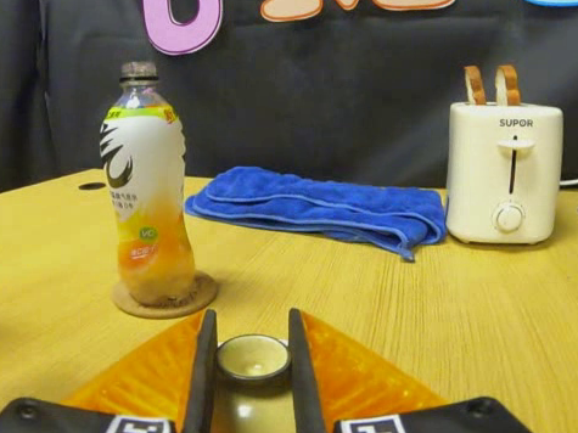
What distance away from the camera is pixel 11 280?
33.1 cm

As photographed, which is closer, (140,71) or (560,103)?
(140,71)

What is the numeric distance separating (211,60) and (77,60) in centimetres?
45.9

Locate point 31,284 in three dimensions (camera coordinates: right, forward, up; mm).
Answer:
(-259, 331, -92)

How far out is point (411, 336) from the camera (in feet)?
0.893

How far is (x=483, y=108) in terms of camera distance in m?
0.368

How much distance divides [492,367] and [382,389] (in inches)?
7.00

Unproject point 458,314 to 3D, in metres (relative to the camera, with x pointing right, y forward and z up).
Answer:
(0.139, 0.293, -0.097)

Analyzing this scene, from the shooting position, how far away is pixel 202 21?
2.434ft

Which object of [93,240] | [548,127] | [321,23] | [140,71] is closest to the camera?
[140,71]

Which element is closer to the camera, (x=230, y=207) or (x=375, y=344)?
(x=375, y=344)

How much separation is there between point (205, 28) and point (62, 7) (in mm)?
552

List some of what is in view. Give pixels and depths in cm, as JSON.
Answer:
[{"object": "beige ceramic teacup lid", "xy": [252, 393], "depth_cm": 12.5}]

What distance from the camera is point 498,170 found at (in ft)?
1.225

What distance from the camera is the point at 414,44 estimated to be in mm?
619

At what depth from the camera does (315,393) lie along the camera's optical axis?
9.8 centimetres

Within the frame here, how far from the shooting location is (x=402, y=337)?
272 mm

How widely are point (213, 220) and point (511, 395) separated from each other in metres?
0.442
